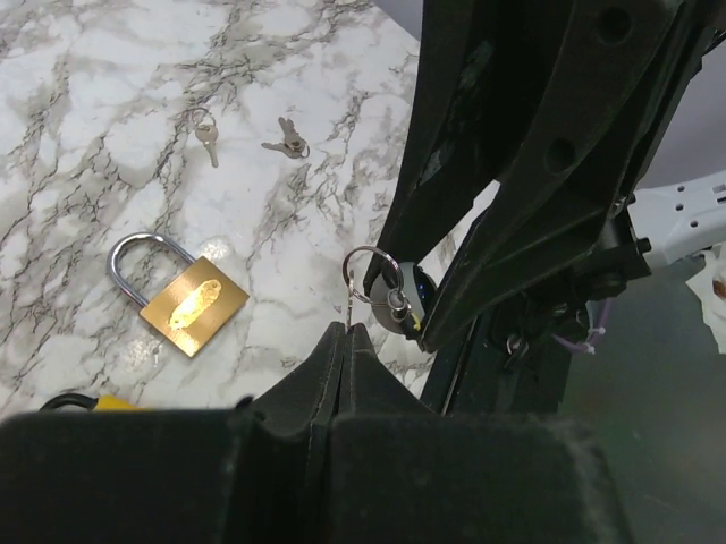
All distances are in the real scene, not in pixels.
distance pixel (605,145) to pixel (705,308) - 71.8 centimetres.
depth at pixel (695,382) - 61.3 centimetres.
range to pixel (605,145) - 13.4 centimetres.
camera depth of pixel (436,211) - 17.3 centimetres.
